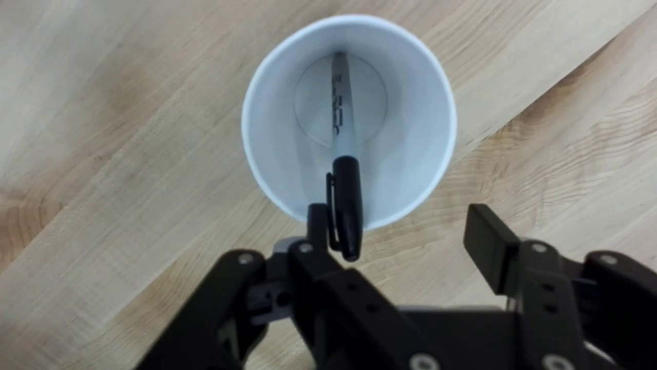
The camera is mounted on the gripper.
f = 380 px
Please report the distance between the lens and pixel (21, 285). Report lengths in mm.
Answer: 300
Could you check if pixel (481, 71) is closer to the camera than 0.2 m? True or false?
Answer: False.
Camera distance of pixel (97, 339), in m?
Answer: 0.318
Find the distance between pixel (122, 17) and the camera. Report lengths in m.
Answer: 0.237
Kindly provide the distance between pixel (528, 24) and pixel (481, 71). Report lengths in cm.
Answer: 3.9
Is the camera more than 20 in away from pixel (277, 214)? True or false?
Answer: False.
